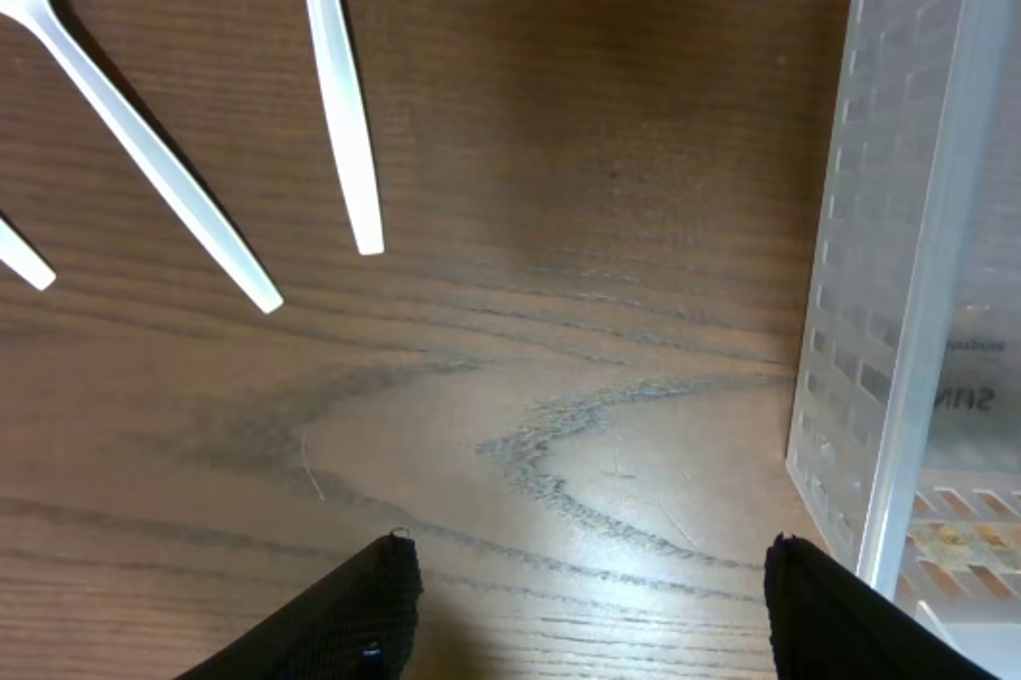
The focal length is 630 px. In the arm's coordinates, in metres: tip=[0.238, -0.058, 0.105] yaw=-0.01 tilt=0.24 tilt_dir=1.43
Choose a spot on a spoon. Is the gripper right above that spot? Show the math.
Spoon: pixel (226, 254)
Spot straight below the gripper: (572, 373)
Gap right in the picture ≈ -0.110 m
Gap up in the picture ≈ 0.039 m
Picture right, in the arm's axes = (cos(yaw), sin(yaw)) = (cos(-0.01), sin(-0.01)) = (1.000, -0.010)
Picture up, in the arm's axes = (-sin(yaw), cos(yaw)) = (0.010, 1.000)
Move = gap right × picture right + gap up × picture up = -0.110 × (1.000, -0.010) + 0.039 × (0.010, 1.000) = (-0.110, 0.040) m
Target = tip + move = (0.238, -0.058) + (-0.110, 0.040) = (0.128, -0.018) m
Length of the move = √((-0.110)² + 0.040²) = 0.117 m
Lined up (within 0.02 m)? 0.117 ≥ 0.02, so no
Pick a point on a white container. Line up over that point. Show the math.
White container: pixel (994, 427)
Spot straight below the gripper: (572, 373)
Gap right in the picture ≈ 0.147 m
Gap up in the picture ≈ -0.019 m
Picture right, in the arm's axes = (cos(yaw), sin(yaw)) = (cos(-0.01), sin(-0.01)) = (1.000, -0.010)
Picture up, in the arm's axes = (-sin(yaw), cos(yaw)) = (0.010, 1.000)
Move = gap right × picture right + gap up × picture up = 0.147 × (1.000, -0.010) + (-0.019) × (0.010, 1.000) = (0.147, -0.020) m
Target = tip + move = (0.238, -0.058) + (0.147, -0.020) = (0.385, -0.078) m
Length of the move = √(0.147² + (-0.020)²) = 0.148 m
Already lined up (within 0.02 m)? 0.148 ≥ 0.02, so no
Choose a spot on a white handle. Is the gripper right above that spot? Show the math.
White handle: pixel (331, 37)
Spot straight below the gripper: (572, 373)
Gap right in the picture ≈ -0.071 m
Gap up in the picture ≈ 0.102 m
Picture right, in the arm's axes = (cos(yaw), sin(yaw)) = (cos(-0.01), sin(-0.01)) = (1.000, -0.010)
Picture up, in the arm's axes = (-sin(yaw), cos(yaw)) = (0.010, 1.000)
Move = gap right × picture right + gap up × picture up = -0.071 × (1.000, -0.010) + 0.102 × (0.010, 1.000) = (-0.070, 0.103) m
Target = tip + move = (0.238, -0.058) + (-0.070, 0.103) = (0.168, 0.045) m
Length of the move = √((-0.070)² + 0.103²) = 0.125 m
Lined up (within 0.02 m)? 0.125 ≥ 0.02, so no
